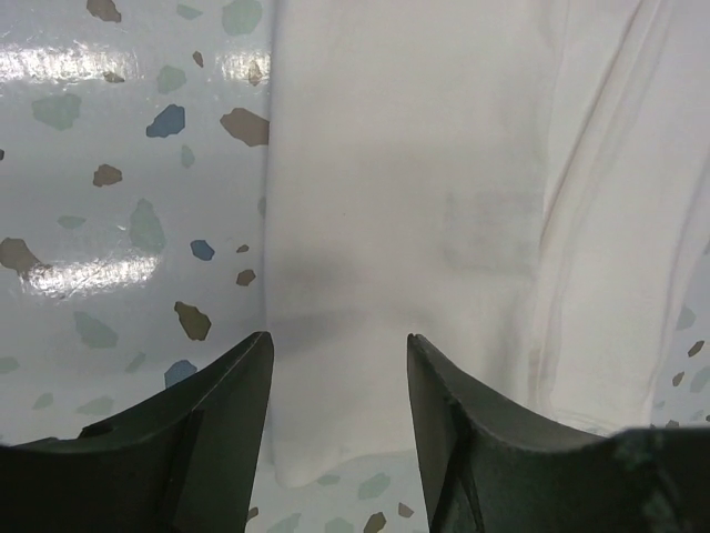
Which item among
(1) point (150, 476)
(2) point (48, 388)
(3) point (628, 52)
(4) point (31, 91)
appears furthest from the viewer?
(3) point (628, 52)

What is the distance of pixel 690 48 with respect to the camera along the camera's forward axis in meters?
0.21

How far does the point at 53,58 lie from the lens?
0.468ft

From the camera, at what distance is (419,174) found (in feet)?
0.63

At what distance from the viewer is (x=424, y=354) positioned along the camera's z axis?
0.386 ft

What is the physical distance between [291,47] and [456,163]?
85 millimetres

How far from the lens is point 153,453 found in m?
0.06

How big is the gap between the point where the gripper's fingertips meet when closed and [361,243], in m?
0.06

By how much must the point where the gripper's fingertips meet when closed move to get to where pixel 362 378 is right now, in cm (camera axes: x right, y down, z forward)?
(0.8, 2.8, 6.4)

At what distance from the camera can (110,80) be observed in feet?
0.49

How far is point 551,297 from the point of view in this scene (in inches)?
9.16

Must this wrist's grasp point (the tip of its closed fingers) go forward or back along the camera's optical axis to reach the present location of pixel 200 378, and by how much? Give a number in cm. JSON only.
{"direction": "back", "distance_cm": 4.8}

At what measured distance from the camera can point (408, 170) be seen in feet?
0.62

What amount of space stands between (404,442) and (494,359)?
0.216 feet

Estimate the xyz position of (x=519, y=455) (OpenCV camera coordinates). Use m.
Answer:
(0.017, 0.020, 0.047)

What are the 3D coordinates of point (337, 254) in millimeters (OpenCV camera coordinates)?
(-11, -7, 191)

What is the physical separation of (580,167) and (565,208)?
2.1cm

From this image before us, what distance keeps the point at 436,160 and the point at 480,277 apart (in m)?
0.06

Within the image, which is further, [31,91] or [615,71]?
[615,71]

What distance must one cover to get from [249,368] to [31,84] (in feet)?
0.40

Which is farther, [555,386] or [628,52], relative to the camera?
[555,386]

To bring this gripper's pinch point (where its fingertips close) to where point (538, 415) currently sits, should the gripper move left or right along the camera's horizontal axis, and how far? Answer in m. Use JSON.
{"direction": "right", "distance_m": 0.041}

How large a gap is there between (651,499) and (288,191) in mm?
162

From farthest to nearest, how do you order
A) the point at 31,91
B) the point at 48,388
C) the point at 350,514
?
the point at 350,514 > the point at 48,388 > the point at 31,91

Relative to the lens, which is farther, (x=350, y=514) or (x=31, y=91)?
(x=350, y=514)

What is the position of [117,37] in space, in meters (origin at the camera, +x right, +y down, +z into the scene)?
(-0.084, -0.079, 0.146)

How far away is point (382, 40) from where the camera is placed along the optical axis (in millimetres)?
171
